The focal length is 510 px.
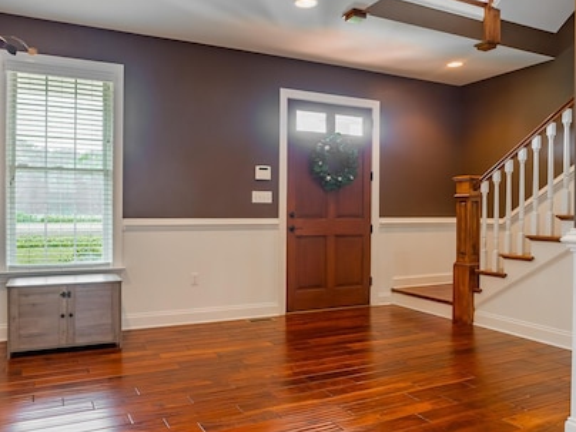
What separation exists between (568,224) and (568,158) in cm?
54

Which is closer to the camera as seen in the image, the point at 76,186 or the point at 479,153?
the point at 76,186

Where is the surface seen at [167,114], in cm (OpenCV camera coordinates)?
(-109, -92, 468)

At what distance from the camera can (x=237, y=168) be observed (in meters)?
4.97

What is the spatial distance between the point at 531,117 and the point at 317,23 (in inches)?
107

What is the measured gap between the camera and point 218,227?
16.1ft

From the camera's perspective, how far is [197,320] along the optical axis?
479 cm

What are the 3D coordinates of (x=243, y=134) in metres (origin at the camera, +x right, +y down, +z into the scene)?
(-0.43, -0.79, 4.99)

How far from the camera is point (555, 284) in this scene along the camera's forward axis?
13.3 feet

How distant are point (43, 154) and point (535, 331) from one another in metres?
4.34

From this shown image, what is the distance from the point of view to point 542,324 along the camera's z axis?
4109mm

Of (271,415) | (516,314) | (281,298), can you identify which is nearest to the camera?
(271,415)

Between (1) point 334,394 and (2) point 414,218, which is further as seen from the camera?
(2) point 414,218

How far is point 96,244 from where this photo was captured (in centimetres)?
442

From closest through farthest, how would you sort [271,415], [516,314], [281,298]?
[271,415] < [516,314] < [281,298]

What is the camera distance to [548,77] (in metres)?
5.22

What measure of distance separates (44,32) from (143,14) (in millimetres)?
857

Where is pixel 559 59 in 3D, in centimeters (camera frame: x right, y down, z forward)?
(278, -160, 508)

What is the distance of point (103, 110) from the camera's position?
4.46 meters

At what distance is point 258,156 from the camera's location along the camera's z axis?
507 centimetres

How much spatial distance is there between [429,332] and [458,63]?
2836 millimetres

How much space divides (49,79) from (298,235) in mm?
2669

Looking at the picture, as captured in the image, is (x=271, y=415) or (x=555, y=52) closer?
(x=271, y=415)
